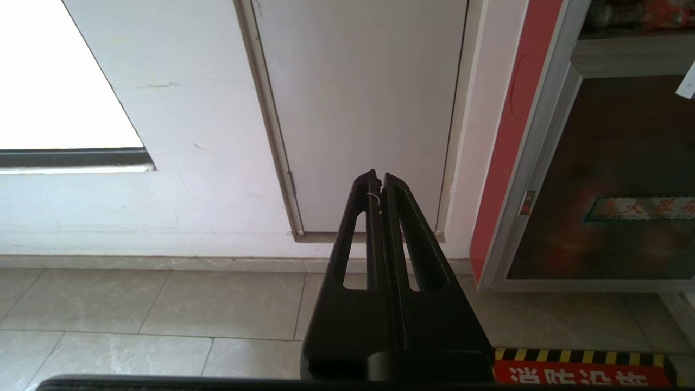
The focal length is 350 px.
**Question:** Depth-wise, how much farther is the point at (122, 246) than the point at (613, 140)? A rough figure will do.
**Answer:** Around 0.68 m.

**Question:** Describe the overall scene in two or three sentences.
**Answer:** A black gripper points toward a pale wall with a plain closed door and a bright window to its left. On the right is a red and silver cabinet with a see-through door, and the floor is covered in greyish tiles. A red floor marking with white Chinese characters lies in front of the cabinet.

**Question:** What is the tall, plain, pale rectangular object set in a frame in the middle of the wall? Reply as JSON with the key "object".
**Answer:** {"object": "door"}

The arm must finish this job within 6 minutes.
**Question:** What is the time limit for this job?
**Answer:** The job must be finished within 6 minutes.

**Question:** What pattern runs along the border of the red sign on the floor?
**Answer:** Black and yellow stripes

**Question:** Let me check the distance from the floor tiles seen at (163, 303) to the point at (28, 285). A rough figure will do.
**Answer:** Around 0.65 m.

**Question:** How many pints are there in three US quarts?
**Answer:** Six pints

